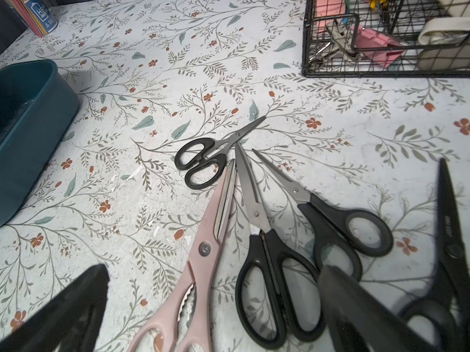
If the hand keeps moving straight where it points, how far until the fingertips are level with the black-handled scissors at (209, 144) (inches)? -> 7.1 in
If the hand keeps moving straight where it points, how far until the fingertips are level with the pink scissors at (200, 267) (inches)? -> 2.9 in
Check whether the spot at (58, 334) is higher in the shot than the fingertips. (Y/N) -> N
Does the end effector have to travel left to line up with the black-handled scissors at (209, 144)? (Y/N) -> Y
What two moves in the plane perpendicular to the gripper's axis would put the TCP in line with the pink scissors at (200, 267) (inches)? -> left: 0.6 in; down: 3.6 in
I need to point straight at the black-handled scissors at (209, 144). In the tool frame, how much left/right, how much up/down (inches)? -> left: 0.4 in; down: 1.1 in
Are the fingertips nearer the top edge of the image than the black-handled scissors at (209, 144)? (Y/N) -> N
